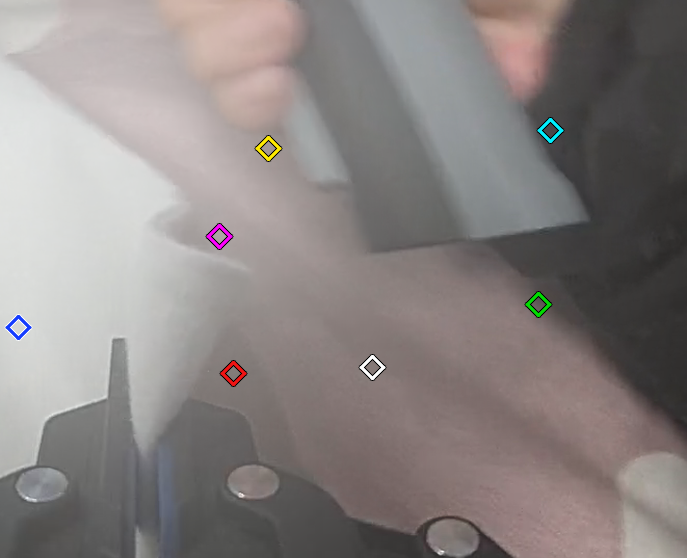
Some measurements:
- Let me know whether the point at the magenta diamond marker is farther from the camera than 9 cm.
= yes
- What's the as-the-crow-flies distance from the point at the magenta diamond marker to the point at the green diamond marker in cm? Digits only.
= 10.4
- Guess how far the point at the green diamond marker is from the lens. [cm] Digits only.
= 20.2
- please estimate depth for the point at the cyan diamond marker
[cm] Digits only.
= 11.6
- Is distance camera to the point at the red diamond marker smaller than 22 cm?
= yes
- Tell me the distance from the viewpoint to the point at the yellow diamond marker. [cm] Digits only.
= 20.3
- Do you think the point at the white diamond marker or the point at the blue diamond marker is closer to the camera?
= point at the blue diamond marker
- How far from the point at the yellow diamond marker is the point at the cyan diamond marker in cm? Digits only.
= 10.9
